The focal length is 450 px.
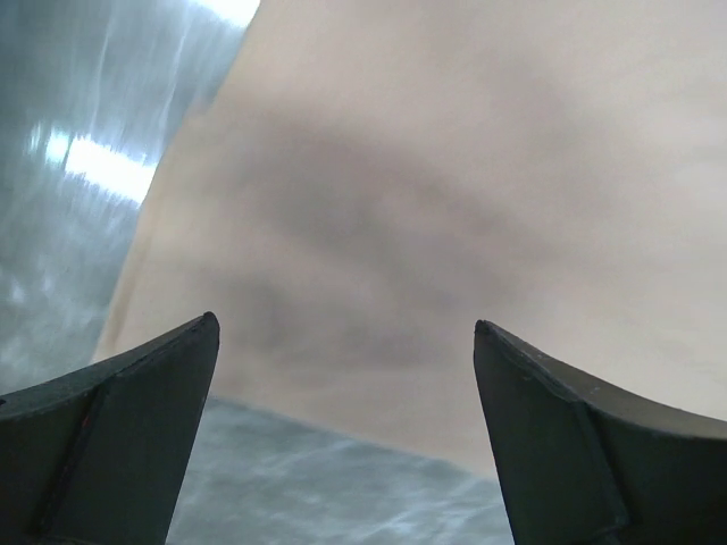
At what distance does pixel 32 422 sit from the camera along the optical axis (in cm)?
6.7

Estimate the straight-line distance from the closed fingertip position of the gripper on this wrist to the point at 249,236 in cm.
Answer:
6.1

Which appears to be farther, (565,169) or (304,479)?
(304,479)

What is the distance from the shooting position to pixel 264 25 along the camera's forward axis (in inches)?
6.08

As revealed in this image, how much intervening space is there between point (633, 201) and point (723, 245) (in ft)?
0.218

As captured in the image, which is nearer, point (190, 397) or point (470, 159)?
point (190, 397)

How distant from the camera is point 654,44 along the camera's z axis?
0.184 meters

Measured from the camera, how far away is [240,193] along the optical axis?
174 millimetres

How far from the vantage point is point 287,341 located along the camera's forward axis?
202 mm

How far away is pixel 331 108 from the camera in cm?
16.9

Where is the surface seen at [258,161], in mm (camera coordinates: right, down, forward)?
(-40, -44, 171)

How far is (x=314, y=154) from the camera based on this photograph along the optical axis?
0.174 m

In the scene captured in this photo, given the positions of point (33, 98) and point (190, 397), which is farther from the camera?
point (33, 98)

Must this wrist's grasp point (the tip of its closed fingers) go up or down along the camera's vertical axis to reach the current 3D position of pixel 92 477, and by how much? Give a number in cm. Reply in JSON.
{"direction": "down", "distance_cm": 2.0}

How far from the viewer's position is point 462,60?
172 mm

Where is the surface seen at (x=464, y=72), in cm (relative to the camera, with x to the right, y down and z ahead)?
(4.0, -8.0, 17.3)

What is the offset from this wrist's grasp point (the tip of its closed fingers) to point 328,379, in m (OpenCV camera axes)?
(-0.010, 0.033, 0.065)

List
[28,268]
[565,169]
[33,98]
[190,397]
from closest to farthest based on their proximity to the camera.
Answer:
[190,397], [33,98], [28,268], [565,169]

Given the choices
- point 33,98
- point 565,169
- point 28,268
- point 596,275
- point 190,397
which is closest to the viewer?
point 190,397

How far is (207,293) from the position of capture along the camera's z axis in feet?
0.610

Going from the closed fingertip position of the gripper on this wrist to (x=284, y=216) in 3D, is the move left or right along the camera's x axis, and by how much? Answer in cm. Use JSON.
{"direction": "left", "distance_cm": 2.5}

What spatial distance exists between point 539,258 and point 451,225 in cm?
4.9

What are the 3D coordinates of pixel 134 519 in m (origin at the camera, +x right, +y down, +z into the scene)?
(-0.050, 0.054, 0.097)

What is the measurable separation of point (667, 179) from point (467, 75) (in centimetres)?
11.5

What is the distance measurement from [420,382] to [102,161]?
0.170 meters

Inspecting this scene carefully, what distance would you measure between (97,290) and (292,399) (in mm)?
98

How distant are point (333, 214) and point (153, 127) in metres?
0.074
